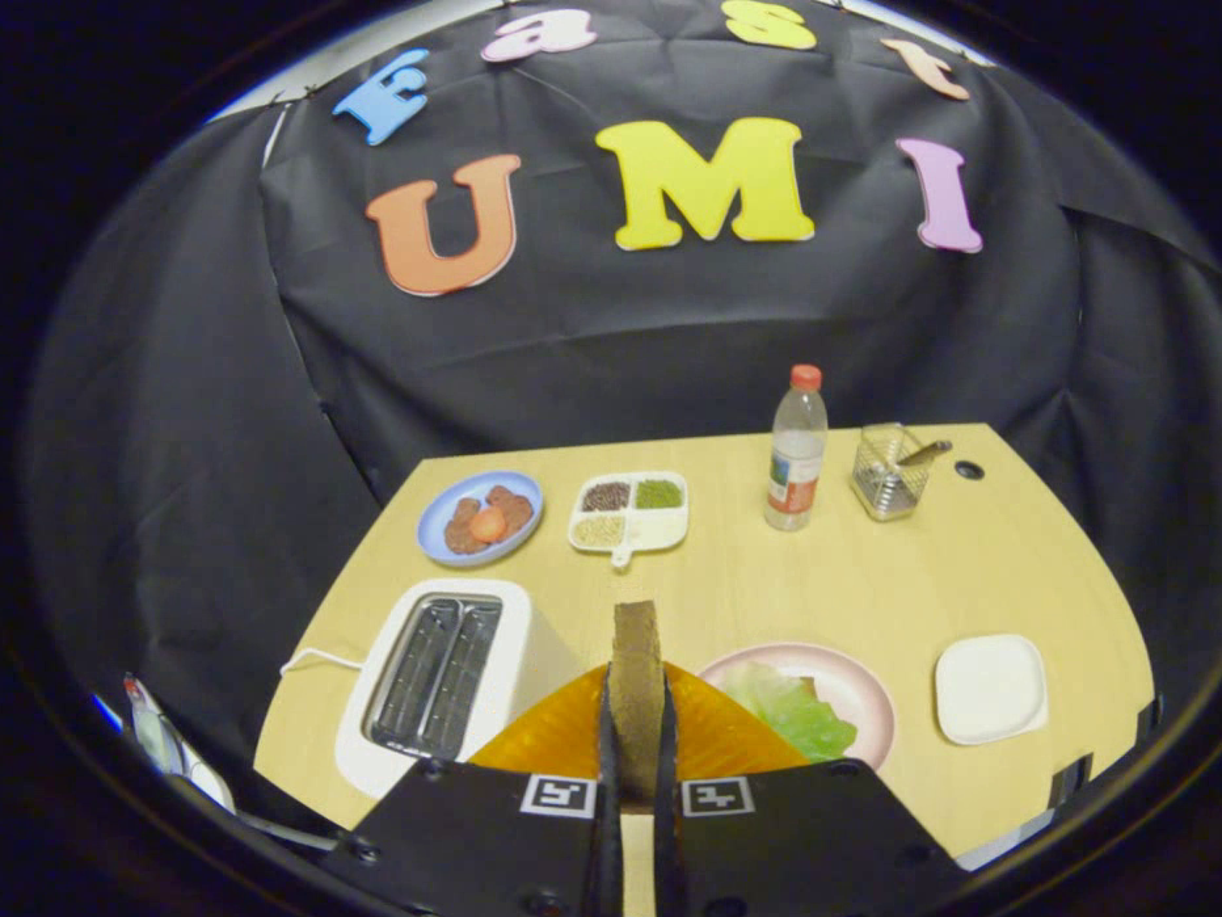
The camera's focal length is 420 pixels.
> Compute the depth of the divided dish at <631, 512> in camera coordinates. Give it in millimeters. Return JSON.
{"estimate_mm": 574}
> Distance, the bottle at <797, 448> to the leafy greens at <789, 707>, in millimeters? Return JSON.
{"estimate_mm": 309}
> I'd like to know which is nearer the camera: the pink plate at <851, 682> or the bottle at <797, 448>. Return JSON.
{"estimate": "pink plate"}
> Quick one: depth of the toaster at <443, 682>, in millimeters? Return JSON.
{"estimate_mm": 231}
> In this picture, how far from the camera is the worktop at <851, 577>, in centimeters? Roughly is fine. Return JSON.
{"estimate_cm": 45}
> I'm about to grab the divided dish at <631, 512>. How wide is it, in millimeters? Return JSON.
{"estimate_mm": 162}
